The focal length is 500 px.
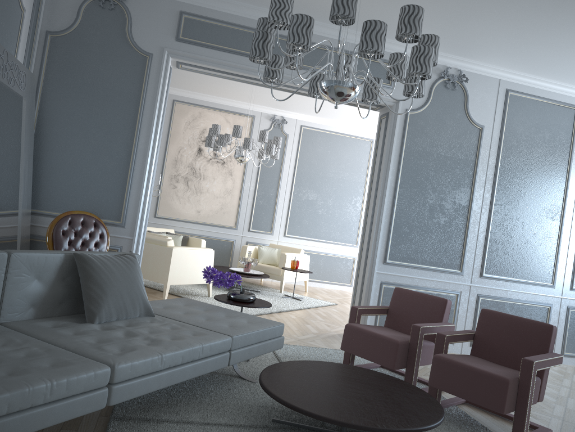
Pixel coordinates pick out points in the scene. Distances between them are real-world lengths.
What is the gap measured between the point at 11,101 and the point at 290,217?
5206mm

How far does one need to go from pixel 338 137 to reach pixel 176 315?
5.92 meters

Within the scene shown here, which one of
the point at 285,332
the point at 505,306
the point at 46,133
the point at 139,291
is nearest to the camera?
the point at 139,291

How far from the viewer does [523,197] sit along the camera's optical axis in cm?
487

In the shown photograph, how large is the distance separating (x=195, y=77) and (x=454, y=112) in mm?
3627

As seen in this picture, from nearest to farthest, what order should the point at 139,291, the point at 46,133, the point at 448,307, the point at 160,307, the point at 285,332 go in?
the point at 139,291, the point at 160,307, the point at 448,307, the point at 46,133, the point at 285,332

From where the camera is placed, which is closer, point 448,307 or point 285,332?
point 448,307

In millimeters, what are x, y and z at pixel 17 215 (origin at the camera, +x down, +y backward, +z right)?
(60, -3551, -1924)

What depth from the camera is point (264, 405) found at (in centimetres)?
262

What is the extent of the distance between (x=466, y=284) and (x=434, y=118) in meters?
1.59

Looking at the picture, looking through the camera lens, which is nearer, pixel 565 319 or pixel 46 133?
pixel 46 133

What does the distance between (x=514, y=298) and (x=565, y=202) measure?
3.61 ft

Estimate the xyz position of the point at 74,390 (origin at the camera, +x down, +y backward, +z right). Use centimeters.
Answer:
(61, -168, -72)

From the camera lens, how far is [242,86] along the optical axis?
6.92 meters

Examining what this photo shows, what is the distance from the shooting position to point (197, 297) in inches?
216

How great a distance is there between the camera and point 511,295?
15.9 feet

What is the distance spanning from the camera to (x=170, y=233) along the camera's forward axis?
7.24 m

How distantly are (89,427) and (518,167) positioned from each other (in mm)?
4341

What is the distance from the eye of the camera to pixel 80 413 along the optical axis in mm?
1711

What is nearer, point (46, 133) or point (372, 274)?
point (46, 133)

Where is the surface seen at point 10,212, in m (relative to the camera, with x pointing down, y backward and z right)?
(0.04, -3.39, -1.89)

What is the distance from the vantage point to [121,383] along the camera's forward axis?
188 centimetres

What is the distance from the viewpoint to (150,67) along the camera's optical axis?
13.4ft
